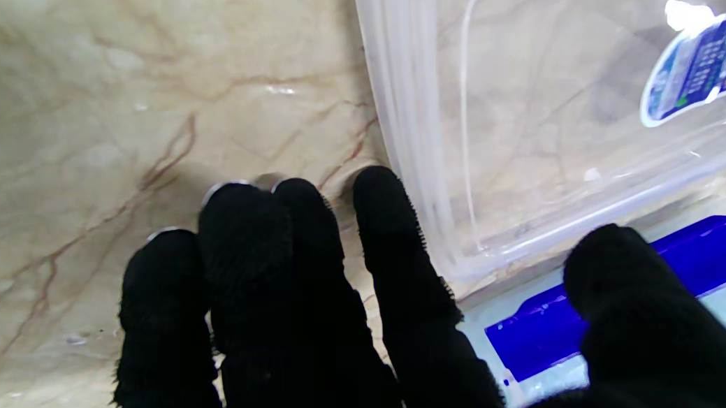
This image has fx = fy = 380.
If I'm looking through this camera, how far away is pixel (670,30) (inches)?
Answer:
4.9 in, roughly.
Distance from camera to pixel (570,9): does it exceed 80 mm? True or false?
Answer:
true
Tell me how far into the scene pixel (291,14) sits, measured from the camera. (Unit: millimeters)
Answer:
87 mm, roughly.
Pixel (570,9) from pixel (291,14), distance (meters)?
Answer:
Straight line: 0.078 m.
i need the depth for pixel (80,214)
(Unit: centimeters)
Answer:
It's about 10.3 cm away.
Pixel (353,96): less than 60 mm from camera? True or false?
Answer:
false
